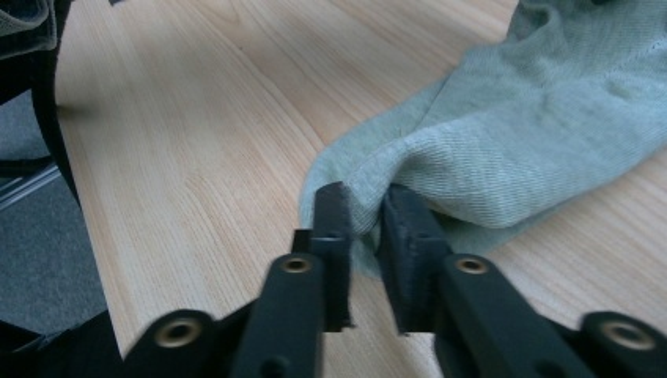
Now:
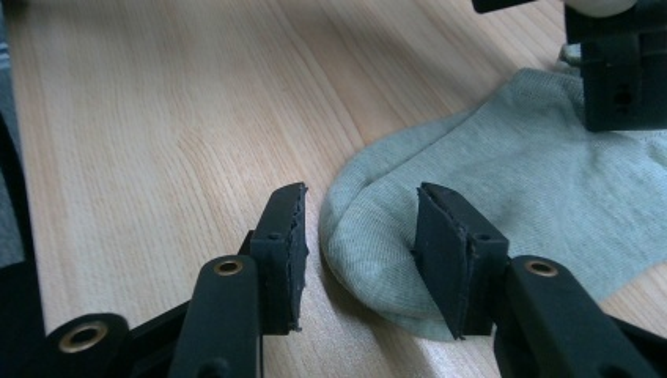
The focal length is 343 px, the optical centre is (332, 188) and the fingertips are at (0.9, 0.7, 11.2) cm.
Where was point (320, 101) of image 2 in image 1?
[287, 123]
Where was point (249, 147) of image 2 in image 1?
[237, 173]
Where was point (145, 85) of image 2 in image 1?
[157, 147]
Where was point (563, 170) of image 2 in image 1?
[515, 117]
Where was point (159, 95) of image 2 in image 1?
[168, 151]
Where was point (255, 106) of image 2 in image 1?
[238, 140]
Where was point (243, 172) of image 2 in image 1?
[234, 193]
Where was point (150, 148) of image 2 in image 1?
[166, 192]
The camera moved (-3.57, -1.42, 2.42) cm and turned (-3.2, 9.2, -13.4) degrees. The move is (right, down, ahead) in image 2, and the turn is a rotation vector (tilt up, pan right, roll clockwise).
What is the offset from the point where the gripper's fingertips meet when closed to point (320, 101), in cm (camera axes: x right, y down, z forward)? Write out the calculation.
Same point in image 1: (287, 123)
Lens distortion: small
Without the rotation = (287, 123) rotated by (3.2, -9.2, 13.4) degrees = (248, 85)
Shift in x = 248 − 320 = -72 px
Pixels from centre = 248 − 332 = -84 px
Depth = (focal length × move right − pixels from centre × move ahead) / shift = (343 × (-3.57) − (-84) × 2.42) / (-72) = (-1224.51 − (-203.28)) / (-72) = -1021.23 / (-72) = 14.2 cm
Right of the camera = (x − centre x) × depth / focal length = (320 − 332) × 14.2 / 343 = -0.5 cm
Down from the camera = (y − centre y) × depth / focal length = (101 − 188) × 14.2 / 343 = -3.6 cm
From the fingertips = (right, down, depth) − fingertips = (-0.5, -3.6, 14.2) − (0.9, 0.7, 11.2) = (-1.4, -4.3, 3.0) cm
Is that point where the fingertips would close? no
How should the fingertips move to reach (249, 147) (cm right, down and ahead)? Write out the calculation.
Same point in image 1: (237, 173)
Lens distortion: small
Without the rotation = (237, 173) rotated by (3.2, -9.2, 13.4) degrees = (183, 123)
Shift in x = 183 − 249 = -66 px
Pixels from centre = 183 − 332 = -149 px
Depth = (focal length × move right − pixels from centre × move ahead) / shift = (343 × (-3.57) − (-149) × 2.42) / (-66) = (-1224.51 − (-360.58)) / (-66) = -863.93 / (-66) = 13.1 cm
Right of the camera = (x − centre x) × depth / focal length = (249 − 332) × 13.1 / 343 = -3.2 cm
Down from the camera = (y − centre y) × depth / focal length = (147 − 188) × 13.1 / 343 = -1.6 cm
From the fingertips = (right, down, depth) − fingertips = (-3.2, -1.6, 13.1) − (0.9, 0.7, 11.2) = (-4.1, -2.3, 1.9) cm
Is that point where the fingertips would close? no
